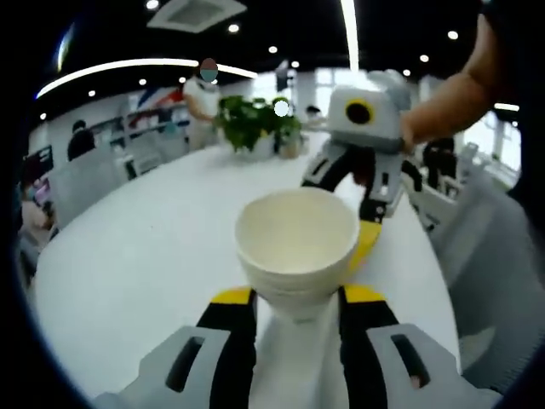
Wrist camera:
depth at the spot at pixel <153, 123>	140 in
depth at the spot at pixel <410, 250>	10 in
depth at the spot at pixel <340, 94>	5 in
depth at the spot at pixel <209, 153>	39 in
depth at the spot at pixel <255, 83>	192 in
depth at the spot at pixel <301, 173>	23 in
